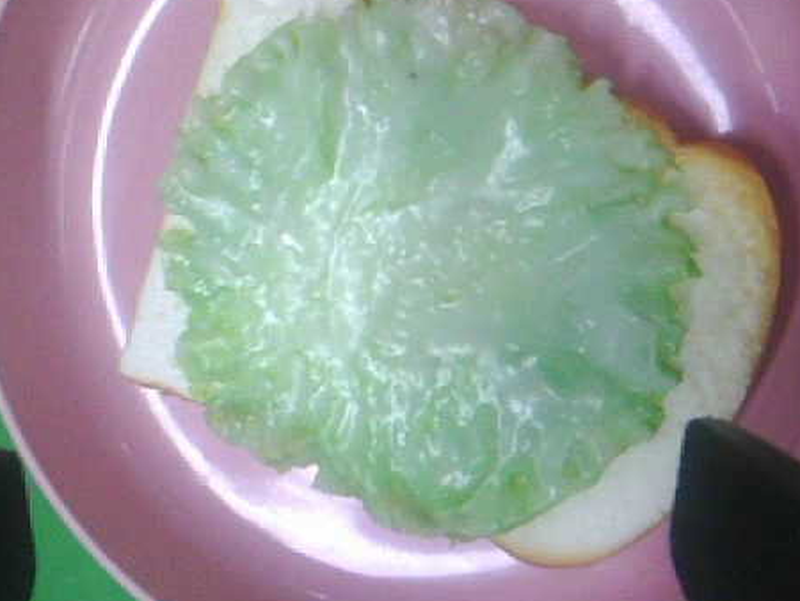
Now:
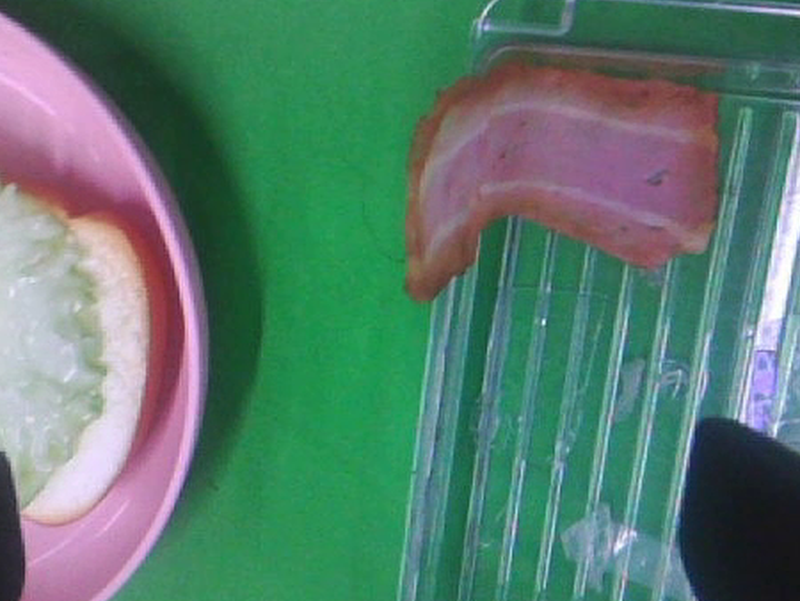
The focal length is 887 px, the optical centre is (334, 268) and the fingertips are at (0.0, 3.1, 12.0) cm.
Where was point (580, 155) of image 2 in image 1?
out of view
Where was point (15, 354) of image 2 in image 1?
[550, 321]
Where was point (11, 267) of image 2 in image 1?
[577, 199]
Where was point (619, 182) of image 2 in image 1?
out of view
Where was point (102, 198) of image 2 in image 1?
[700, 127]
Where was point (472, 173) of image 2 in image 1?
out of view
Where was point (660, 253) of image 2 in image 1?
out of view
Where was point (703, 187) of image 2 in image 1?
out of view
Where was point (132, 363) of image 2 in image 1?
[726, 376]
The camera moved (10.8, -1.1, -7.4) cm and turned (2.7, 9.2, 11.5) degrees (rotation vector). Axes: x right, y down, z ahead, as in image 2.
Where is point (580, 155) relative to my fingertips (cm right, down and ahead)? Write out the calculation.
In image 1: out of view, so can't triangulate
Depth ≈ 23.6 cm
Right of the camera = (x - centre x) * depth / focal length = (580 - 334) * 23.6 / 887 = 6.5 cm
Down from the camera = (y - centre y) * depth / focal length = (155 - 268) * 23.6 / 887 = -3.0 cm
From the fingertips = (right, down, depth) - fingertips = (6.5, -3.0, 23.6) - (0.0, 3.1, 12.0) = (6.5, -6.1, 11.6) cm
Would the fingertips close on that exact spot? no
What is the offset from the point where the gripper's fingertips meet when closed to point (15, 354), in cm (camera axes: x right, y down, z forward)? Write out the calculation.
In image 1: (550, 321)
Lens distortion: small
Corrected for the turn = (550, 321) rotated by (-2.7, -9.2, -11.5) degrees = (415, 332)
Parallax in x = 415 - 15 = 400 px
Pixels from centre = 415 - 334 = 81 px
Depth = (focal length * move right - pixels from centre * move ahead) / parallax = (887 * 10.8 - 81 * (-7.4)) / 400 = (9579.6 - (-599.4)) / 400 = 10179 / 400 = 25.4 cm
Right of the camera = (x - centre x) * depth / focal length = (15 - 334) * 25.4 / 887 = -9.1 cm
Down from the camera = (y - centre y) * depth / focal length = (354 - 268) * 25.4 / 887 = 2.5 cm
From the fingertips = (right, down, depth) - fingertips = (-9.1, 2.5, 25.4) - (0.0, 3.1, 12.0) = (-9.1, -0.6, 13.4) cm
Would the fingertips close on that exact spot? no
